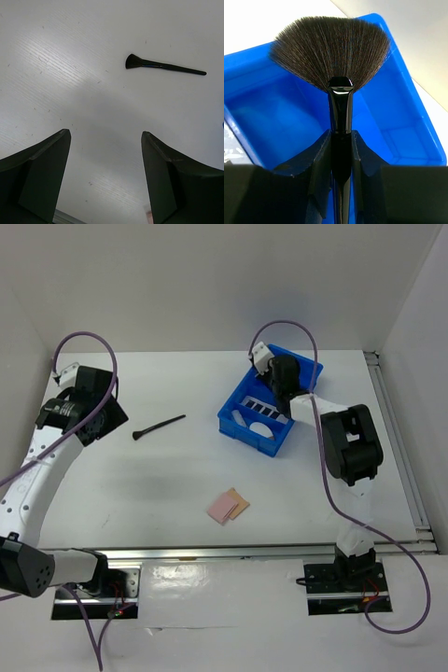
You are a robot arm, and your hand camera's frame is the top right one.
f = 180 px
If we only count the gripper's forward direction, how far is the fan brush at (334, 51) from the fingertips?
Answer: 0.018 metres
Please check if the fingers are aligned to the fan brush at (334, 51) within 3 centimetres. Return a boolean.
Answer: False
